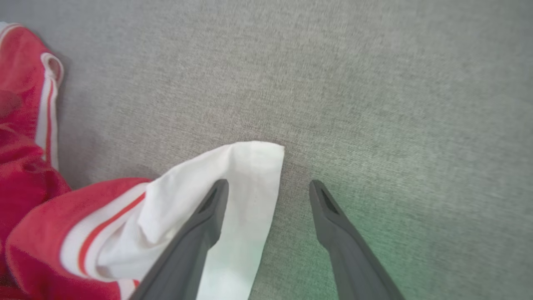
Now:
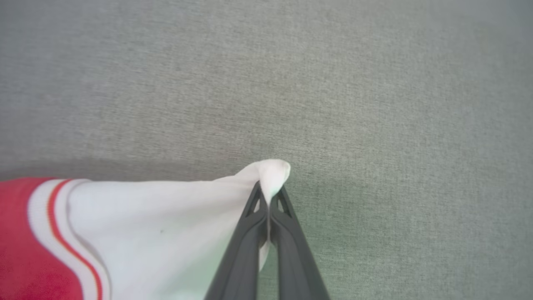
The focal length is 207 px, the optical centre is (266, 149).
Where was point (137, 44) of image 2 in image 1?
out of view
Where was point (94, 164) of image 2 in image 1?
[303, 46]
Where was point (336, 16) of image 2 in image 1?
out of view
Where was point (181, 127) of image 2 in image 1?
[401, 14]
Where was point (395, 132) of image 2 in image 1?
out of view
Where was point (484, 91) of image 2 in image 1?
out of view
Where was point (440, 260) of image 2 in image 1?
out of view
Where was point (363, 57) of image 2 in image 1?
out of view
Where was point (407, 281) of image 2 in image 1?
out of view
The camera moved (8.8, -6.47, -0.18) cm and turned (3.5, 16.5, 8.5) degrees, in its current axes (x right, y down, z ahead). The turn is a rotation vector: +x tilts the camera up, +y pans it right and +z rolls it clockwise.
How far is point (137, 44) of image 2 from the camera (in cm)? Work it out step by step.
Same point in image 1: out of view, so can't triangulate
Depth ≈ 15.5 cm
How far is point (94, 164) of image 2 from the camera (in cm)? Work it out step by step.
Same point in image 1: (303, 46)
Lens distortion: small
Corrected for the turn = (303, 46) rotated by (-3.5, -16.5, -8.5) degrees = (229, 61)
Parallax in x = 229 - 94 = 135 px
Pixels from centre = 229 - 266 = -37 px
Depth = (focal length * move right - pixels from centre * move ahead) / parallax = (207 * 8.8 - (-37) * (-0.18)) / 135 = (1821.6 - 6.66) / 135 = 1814.94 / 135 = 13.4 cm
